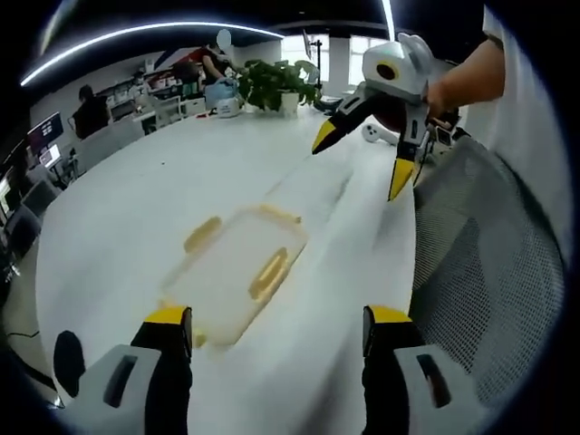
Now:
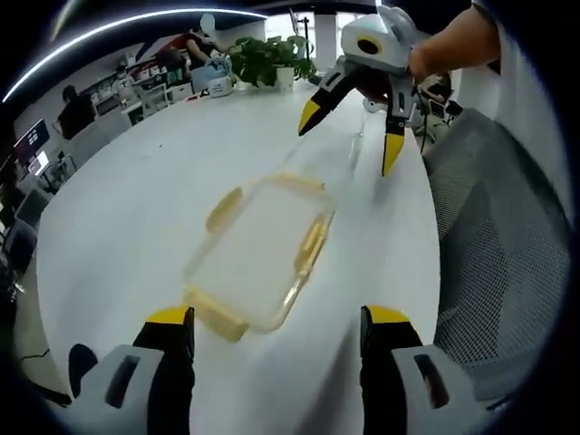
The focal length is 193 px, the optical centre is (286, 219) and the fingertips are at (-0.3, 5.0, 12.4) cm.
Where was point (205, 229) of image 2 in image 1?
[183, 250]
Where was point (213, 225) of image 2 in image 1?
[191, 247]
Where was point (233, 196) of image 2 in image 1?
[211, 224]
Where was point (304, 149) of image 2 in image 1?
[291, 180]
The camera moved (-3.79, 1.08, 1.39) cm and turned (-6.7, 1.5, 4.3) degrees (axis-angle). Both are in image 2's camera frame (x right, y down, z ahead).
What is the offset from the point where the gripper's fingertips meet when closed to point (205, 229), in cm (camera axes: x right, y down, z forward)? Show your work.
In image 1: (183, 250)
Lens distortion: too large to triangulate
Depth by eye ~ 21.0 cm
Right of the camera ~ -9.4 cm
Down from the camera ~ 1.2 cm
Offset = (right, down, depth) - fingertips = (-9.4, 1.2, 21.0) - (-0.3, 5.0, 12.4) = (-9.1, -3.8, 8.6) cm
Would the fingertips close on that exact spot? no
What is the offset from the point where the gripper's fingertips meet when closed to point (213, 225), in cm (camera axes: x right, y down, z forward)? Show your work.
In image 1: (191, 247)
Lens distortion: too large to triangulate
Depth by eye ~ 19.0 cm
Right of the camera ~ -7.6 cm
Down from the camera ~ 0.6 cm
Offset = (right, down, depth) - fingertips = (-7.6, 0.6, 19.0) - (-0.3, 5.0, 12.4) = (-7.3, -4.4, 6.6) cm
Would the fingertips close on that exact spot? no
